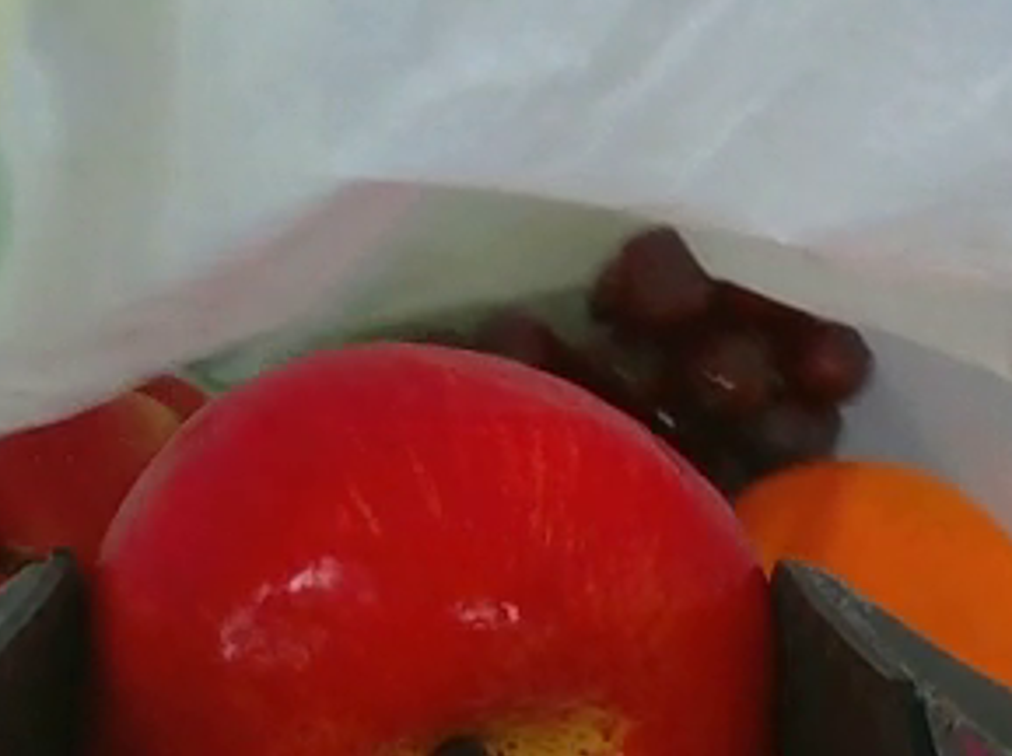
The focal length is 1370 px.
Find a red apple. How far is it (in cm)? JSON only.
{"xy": [428, 687], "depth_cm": 12.1}
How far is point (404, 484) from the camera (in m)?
0.127
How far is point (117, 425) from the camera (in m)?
0.249
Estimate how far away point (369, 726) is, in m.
0.120
